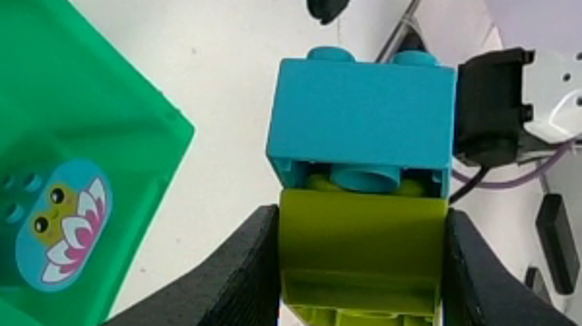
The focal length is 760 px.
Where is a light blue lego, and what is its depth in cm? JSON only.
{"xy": [361, 117], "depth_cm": 13.1}
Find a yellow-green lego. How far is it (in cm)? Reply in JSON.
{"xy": [361, 264], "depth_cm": 14.0}
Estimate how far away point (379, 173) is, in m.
0.130
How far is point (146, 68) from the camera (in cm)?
43.7
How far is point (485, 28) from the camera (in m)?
0.922
